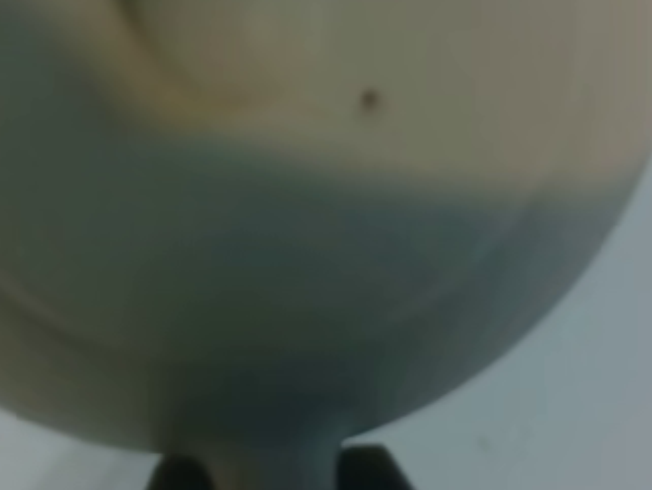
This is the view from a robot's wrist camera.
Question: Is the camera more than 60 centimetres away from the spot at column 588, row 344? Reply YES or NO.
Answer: NO

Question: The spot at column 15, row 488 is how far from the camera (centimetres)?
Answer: 46.1 centimetres

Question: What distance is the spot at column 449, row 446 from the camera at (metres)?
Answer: 0.478 metres

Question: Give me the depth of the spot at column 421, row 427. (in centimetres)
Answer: 48.2 centimetres

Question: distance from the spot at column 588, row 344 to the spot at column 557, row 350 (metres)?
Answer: 0.011 metres

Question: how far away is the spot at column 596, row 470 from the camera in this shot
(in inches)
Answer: 18.3 inches

